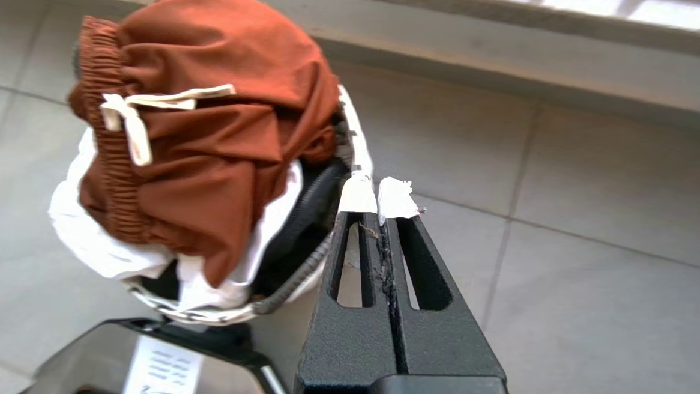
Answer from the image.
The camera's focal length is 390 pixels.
How much deeper does pixel (632, 384) sit in the image than pixel (180, 298)? Answer in a sentence. My estimate is 21.6 cm.
Is the distance from the camera to pixel (649, 64) greater than the distance to the basket near (196, 316)? (yes/no) Yes.
How far is pixel (644, 312) from me, looking through this camera? Tell me briefly. Around 69.5 cm.
How far off is pixel (632, 359) from the basket near (196, 316)? Tell me briefly. About 73.1 cm.
Report the point-to-point distance between pixel (632, 384) and pixel (649, 64). Tell me briefly. About 53.5 cm, straight-line.
